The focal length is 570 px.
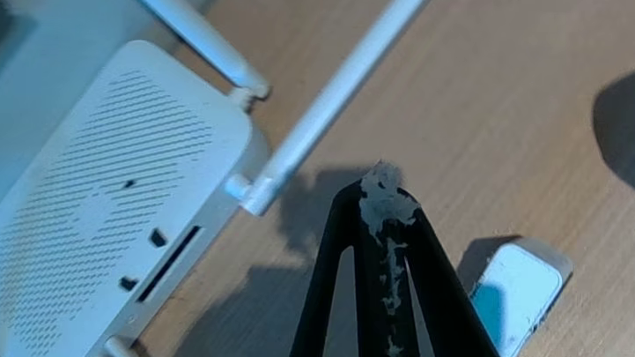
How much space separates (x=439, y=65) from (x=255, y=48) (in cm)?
11.8

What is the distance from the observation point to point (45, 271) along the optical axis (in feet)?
1.099

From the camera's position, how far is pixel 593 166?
0.295 m

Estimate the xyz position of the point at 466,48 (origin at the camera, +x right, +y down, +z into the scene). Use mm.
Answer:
(86, -75, 336)

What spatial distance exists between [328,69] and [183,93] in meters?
0.088

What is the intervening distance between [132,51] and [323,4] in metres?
0.122

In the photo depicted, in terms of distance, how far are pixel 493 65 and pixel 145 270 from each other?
0.226 meters

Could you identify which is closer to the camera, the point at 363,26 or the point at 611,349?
the point at 611,349

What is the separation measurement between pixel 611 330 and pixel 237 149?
0.213 m

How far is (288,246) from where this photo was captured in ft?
1.102

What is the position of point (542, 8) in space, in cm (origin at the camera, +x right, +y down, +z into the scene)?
(12.7, -9.6, 32.8)

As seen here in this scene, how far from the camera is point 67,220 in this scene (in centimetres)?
34.0

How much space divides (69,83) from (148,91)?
0.162 ft

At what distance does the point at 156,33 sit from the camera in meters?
0.374

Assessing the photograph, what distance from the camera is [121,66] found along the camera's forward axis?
1.177 feet

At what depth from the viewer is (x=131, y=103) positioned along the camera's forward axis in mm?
348

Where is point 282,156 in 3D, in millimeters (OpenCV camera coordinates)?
(-20, -12, 321)

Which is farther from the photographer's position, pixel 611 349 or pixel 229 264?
pixel 229 264

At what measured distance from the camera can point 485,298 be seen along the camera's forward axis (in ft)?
0.734

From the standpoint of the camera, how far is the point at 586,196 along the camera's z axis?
0.292m
